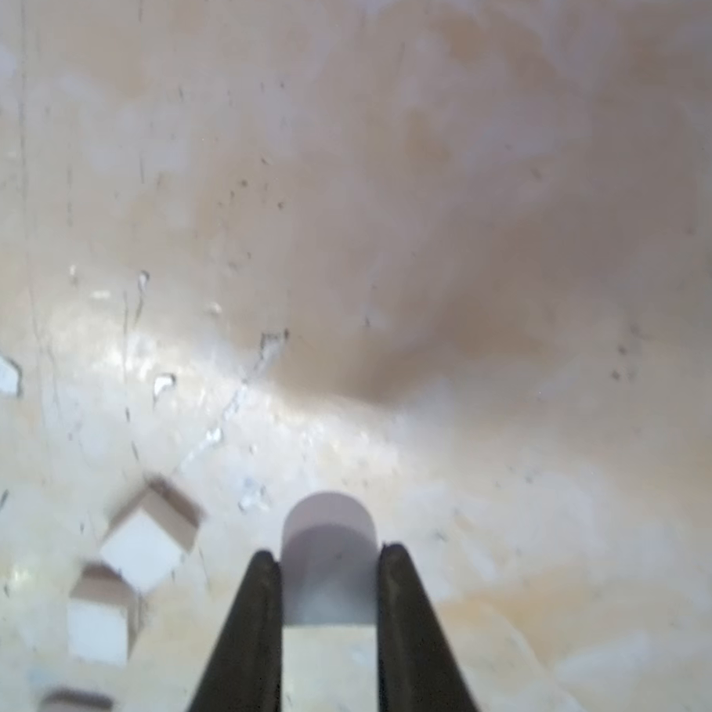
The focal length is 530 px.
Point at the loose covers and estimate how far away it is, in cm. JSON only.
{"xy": [146, 548], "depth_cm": 12.6}
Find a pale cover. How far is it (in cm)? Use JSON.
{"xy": [329, 519], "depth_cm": 8.8}
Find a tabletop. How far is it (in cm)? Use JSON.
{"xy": [320, 72], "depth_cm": 10.1}
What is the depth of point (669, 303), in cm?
11.1
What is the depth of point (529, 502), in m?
0.125
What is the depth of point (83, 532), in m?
0.134
